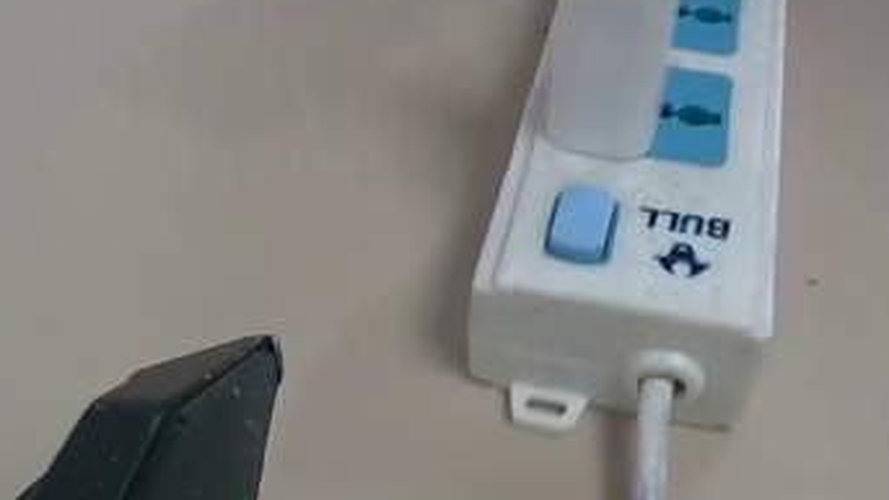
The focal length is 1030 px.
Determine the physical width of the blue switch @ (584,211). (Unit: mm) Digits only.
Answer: 12
